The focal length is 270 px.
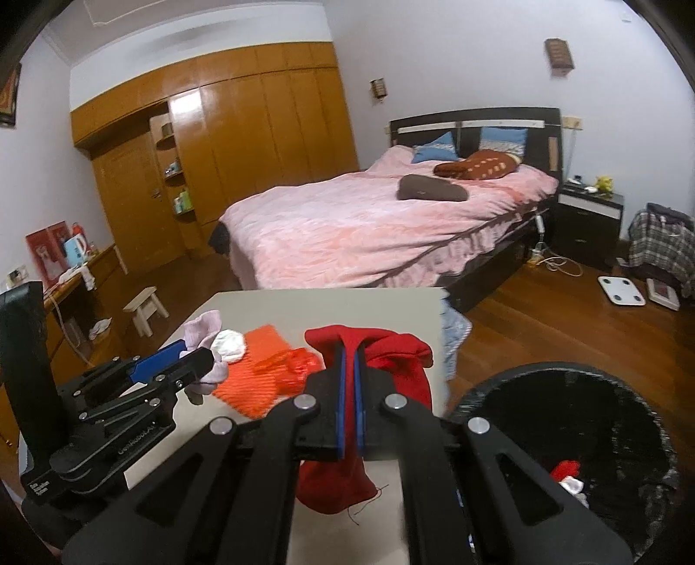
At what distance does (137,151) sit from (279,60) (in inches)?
85.94

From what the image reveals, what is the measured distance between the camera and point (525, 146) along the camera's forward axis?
1439 mm

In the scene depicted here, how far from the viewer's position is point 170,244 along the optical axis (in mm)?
2985

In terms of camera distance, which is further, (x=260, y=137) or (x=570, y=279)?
(x=260, y=137)

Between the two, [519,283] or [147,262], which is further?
[147,262]

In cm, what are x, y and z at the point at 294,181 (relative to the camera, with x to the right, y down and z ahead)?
(-68.4, -132.4, 316.3)

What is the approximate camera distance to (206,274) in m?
2.339

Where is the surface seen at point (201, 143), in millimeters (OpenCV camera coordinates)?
(-1665, -1616, 2383)

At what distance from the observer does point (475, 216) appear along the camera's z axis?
996 millimetres

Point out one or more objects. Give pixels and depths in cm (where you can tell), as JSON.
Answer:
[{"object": "black-lined bin", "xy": [564, 434]}, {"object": "crumpled red plastic bag", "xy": [291, 365], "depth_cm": 33.7}]

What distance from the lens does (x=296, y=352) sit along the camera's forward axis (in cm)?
35.2

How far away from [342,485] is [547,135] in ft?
7.276

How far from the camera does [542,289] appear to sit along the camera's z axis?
115.5 cm

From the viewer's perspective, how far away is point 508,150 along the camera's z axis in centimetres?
148.8

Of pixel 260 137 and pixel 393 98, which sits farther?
pixel 260 137

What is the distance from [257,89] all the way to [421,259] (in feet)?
10.056

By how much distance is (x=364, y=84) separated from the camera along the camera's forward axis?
265.4 cm

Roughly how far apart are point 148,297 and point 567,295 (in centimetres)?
269.5
